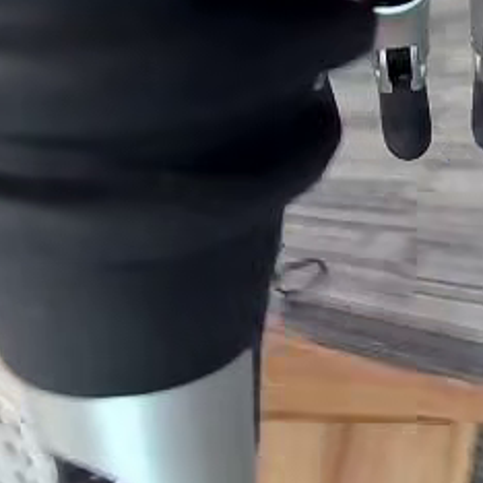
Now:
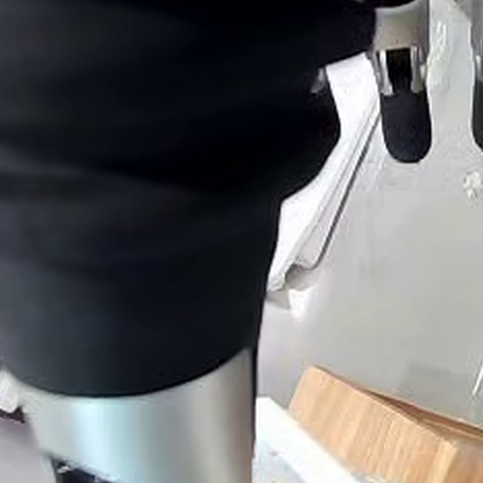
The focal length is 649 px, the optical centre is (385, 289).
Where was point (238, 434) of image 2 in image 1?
on the gripper
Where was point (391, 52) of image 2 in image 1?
on the gripper
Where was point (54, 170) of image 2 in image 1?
on the gripper
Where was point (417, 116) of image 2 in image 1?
on the gripper
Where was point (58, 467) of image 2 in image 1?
on the gripper
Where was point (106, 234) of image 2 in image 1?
on the gripper
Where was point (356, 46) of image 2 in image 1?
on the gripper
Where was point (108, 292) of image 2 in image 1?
on the gripper
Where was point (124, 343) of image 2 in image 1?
on the gripper
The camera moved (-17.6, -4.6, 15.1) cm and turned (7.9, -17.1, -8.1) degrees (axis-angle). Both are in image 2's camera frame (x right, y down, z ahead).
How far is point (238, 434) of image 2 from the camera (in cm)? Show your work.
In image 1: it moves with the camera, so can't triangulate
Depth ≈ 8.0 cm
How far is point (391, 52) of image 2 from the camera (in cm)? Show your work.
In image 1: it moves with the camera, so can't triangulate
Depth ≈ 16.3 cm
